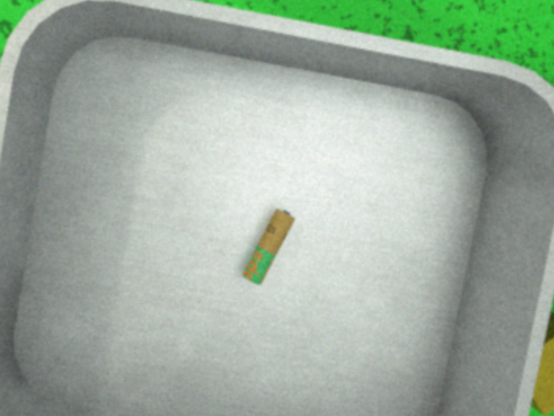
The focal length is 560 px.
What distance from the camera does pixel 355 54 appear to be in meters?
0.31

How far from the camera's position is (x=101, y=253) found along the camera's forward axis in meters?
0.36

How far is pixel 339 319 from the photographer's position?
0.39 m

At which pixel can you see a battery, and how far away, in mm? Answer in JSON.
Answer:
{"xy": [269, 247], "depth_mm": 367}

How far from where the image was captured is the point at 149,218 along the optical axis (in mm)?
368

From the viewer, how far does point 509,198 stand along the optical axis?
0.37 m

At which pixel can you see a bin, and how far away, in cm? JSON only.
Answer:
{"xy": [170, 223], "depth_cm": 37.0}

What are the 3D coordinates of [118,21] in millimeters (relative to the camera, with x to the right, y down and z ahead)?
(-92, -108, 317)

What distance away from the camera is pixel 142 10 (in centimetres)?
28.7

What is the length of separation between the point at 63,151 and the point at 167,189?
7.2 centimetres

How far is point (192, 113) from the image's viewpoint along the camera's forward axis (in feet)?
1.21

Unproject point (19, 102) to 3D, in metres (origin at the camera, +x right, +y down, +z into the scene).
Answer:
(-0.139, -0.057, 0.290)

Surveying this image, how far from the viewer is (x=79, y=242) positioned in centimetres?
36.2
